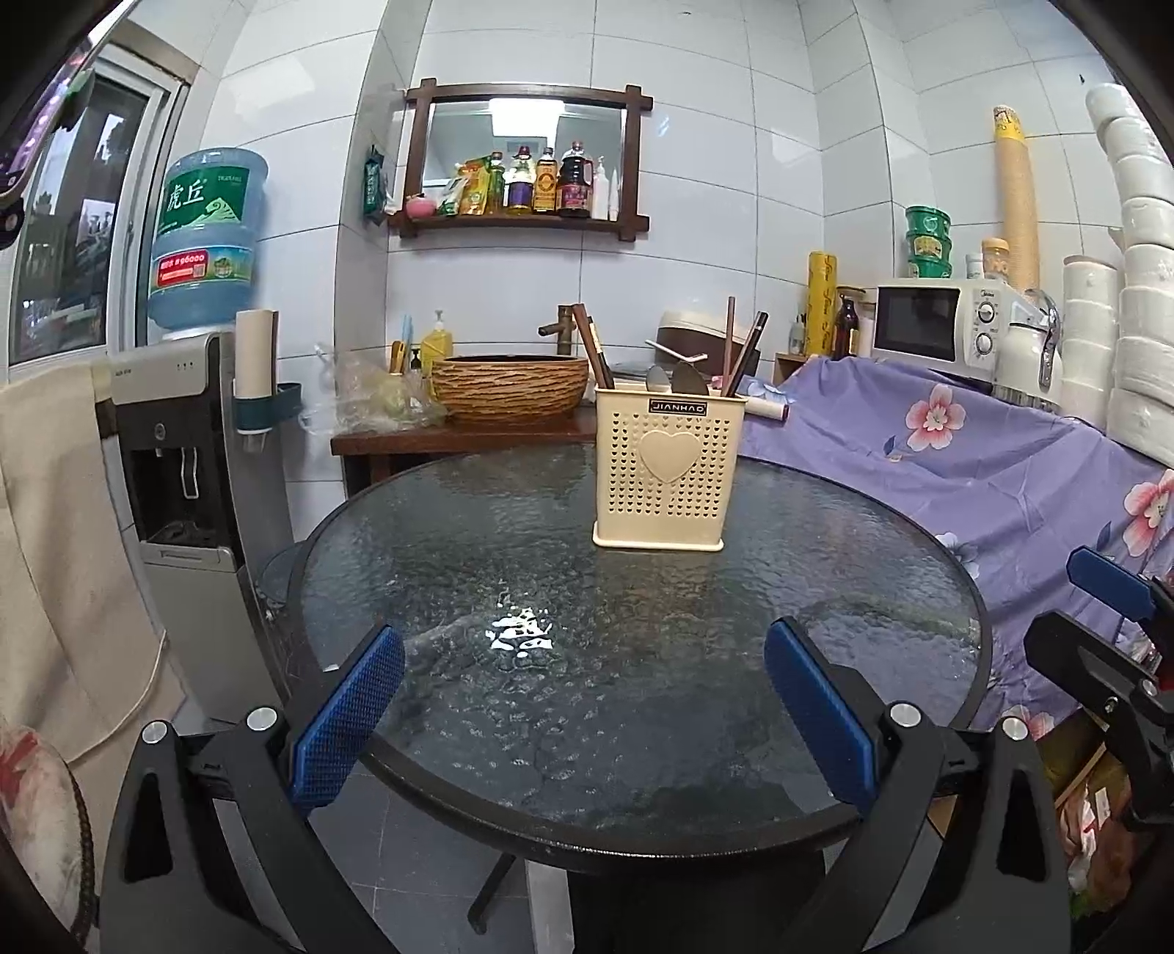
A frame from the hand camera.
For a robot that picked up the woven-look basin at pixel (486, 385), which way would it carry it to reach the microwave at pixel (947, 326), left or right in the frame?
right

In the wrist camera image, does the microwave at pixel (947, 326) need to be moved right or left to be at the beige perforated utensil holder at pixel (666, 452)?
left

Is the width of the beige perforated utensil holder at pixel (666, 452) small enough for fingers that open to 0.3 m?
Yes

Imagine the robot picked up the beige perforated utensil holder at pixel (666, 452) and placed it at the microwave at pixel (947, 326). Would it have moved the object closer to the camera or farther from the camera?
farther

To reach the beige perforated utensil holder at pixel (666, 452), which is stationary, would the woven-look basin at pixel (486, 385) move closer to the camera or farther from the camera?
closer

